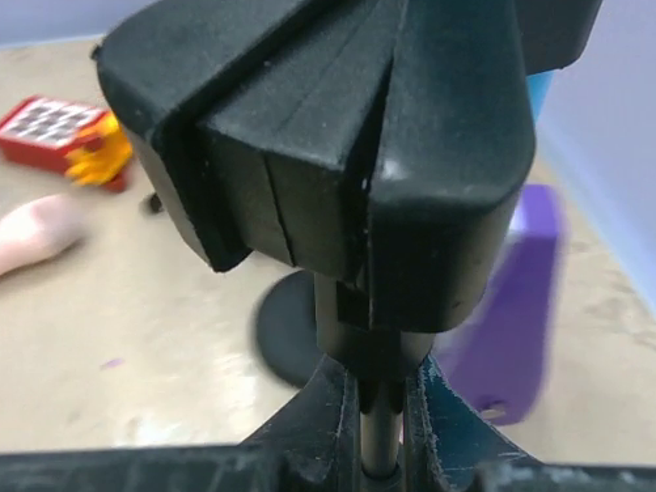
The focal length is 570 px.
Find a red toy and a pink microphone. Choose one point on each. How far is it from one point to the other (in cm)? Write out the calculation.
Red toy: pixel (60, 136), depth ~ 50.4 cm
Pink microphone: pixel (41, 228), depth ~ 44.6 cm
Difference in the image plane ~ 8.9 cm
Depth difference = 50.4 - 44.6 = 5.8 cm
Distance = sqrt(difference in the image plane**2 + depth difference**2) = sqrt(8.9**2 + 5.8**2) = 10.6 cm
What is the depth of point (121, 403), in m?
0.415
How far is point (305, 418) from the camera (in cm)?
9.0
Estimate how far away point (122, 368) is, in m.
0.431
